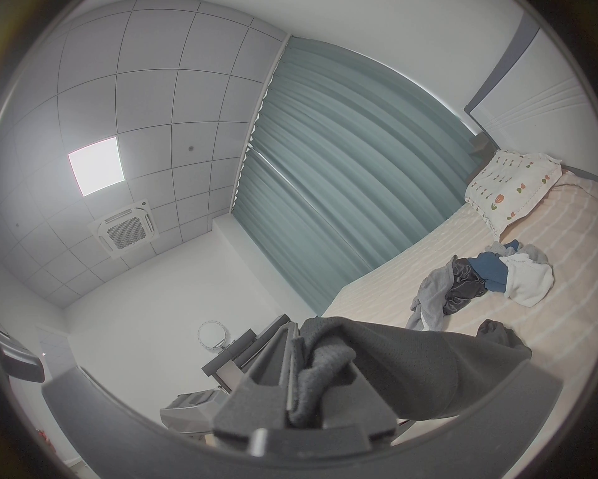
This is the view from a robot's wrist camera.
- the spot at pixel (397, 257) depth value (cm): 125
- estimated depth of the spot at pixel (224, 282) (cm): 294
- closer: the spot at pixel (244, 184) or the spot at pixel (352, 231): spot at pixel (352, 231)
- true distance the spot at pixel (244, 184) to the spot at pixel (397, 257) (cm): 264
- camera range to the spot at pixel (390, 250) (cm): 162
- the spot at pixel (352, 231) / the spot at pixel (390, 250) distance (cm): 48
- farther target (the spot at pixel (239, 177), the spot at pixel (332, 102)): spot at pixel (239, 177)
